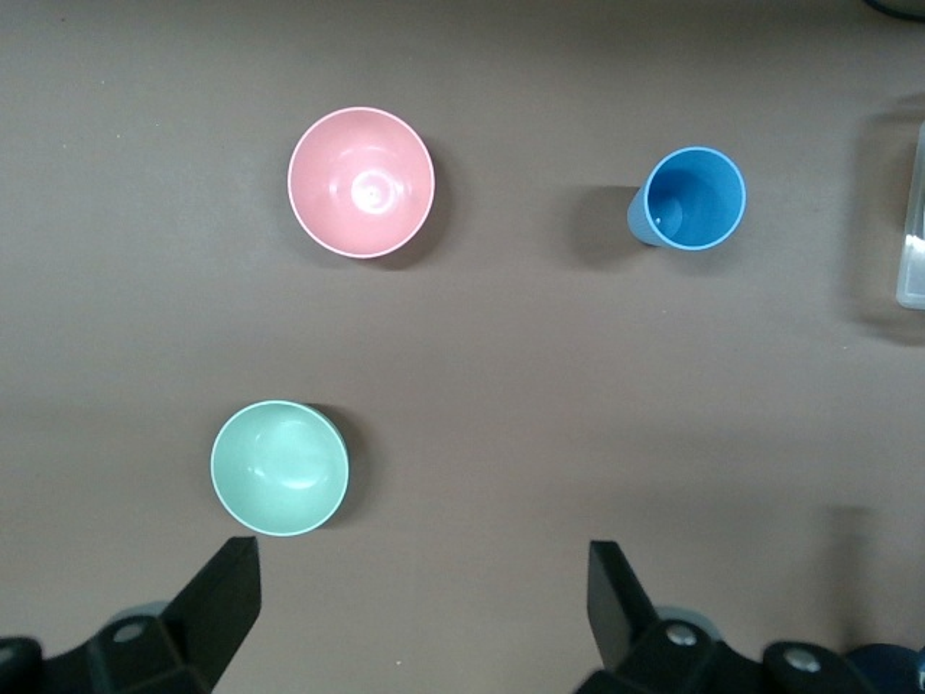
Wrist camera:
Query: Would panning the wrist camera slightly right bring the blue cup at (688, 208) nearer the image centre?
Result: yes
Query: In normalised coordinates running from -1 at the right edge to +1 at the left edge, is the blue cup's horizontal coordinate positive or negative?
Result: negative
